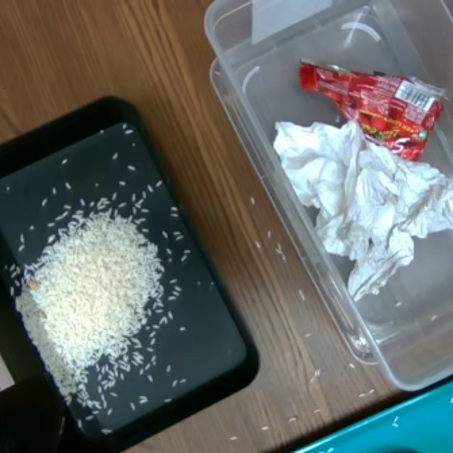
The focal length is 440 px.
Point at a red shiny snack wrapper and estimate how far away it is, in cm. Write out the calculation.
Pixel: (395, 106)
Endpoints: (300, 64), (432, 128)
Apparent size = sqrt((432 - 300)^2 + (128 - 64)^2) = 147 px
True size ≈ 13.1 cm
Depth = focal length * true size / apparent size = 440 * 13.1 / 147 = 39.2 cm
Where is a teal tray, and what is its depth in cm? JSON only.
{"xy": [419, 437], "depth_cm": 41.8}
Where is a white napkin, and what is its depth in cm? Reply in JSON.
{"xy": [380, 195], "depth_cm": 37.8}
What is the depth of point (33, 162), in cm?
39.4
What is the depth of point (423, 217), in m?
0.396
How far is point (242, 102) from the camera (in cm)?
31.3
